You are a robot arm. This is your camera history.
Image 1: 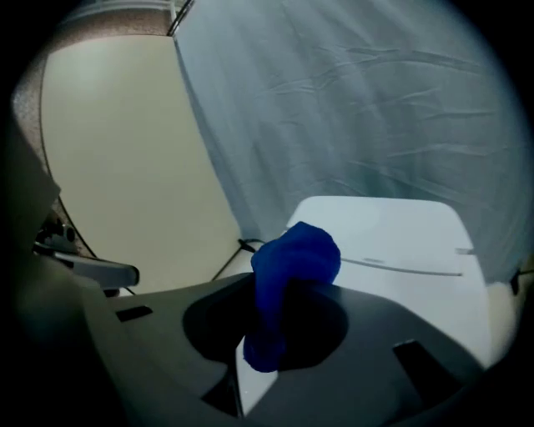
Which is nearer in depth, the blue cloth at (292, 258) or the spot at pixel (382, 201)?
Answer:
blue cloth at (292, 258)
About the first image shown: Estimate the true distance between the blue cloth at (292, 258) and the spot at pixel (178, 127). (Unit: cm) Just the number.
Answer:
90.0
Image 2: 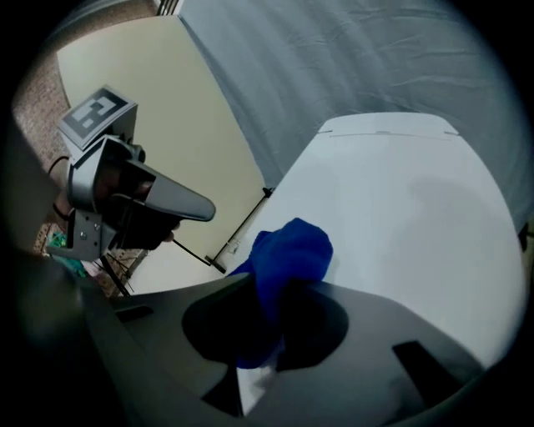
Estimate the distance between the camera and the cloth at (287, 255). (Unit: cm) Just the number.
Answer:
8.6
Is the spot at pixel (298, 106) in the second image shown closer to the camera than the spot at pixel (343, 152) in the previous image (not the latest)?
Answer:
no
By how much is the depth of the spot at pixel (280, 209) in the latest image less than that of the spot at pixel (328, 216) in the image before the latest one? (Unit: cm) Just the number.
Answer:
8.1
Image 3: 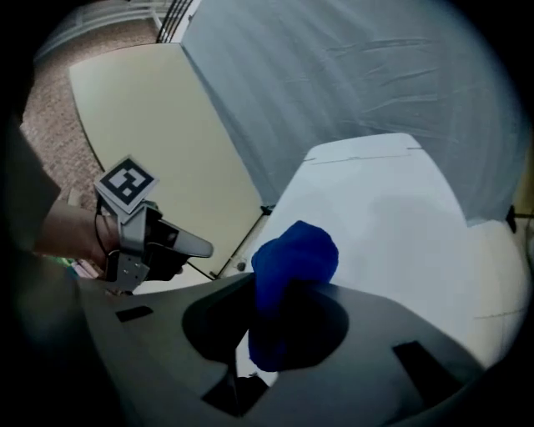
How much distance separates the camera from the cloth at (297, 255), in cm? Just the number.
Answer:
8.6
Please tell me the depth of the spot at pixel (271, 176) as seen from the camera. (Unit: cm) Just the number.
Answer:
98.2
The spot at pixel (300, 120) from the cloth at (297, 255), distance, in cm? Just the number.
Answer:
70.9
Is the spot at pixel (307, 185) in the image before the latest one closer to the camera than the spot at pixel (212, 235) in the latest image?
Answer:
yes
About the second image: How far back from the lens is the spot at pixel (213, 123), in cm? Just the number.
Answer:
68.7
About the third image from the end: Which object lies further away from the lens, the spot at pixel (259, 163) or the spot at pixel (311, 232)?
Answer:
spot at pixel (259, 163)
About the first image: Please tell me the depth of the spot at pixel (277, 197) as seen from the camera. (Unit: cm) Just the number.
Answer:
62.2
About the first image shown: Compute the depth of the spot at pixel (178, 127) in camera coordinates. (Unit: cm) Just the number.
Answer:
57.1
